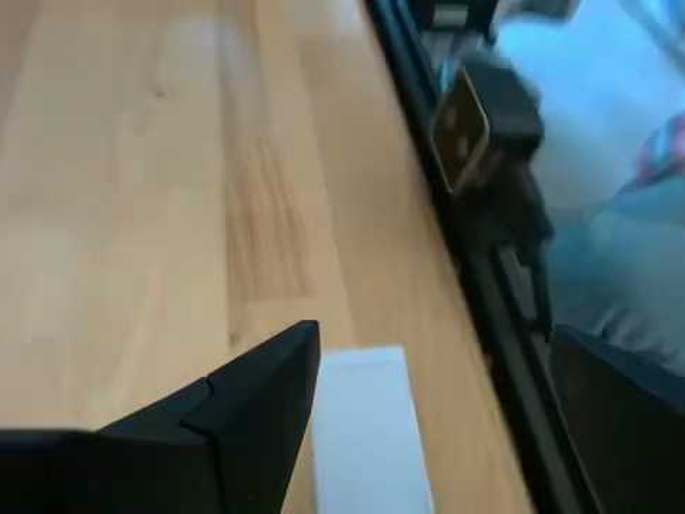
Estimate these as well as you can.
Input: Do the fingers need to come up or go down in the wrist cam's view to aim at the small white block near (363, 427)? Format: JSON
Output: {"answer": "down"}
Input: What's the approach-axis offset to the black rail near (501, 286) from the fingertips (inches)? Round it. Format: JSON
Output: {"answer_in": 4}
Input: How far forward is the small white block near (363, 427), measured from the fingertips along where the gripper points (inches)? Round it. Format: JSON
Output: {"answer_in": 1}
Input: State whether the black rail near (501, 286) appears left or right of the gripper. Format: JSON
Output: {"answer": "right"}
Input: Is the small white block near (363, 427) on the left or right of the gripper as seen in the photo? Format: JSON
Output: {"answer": "left"}
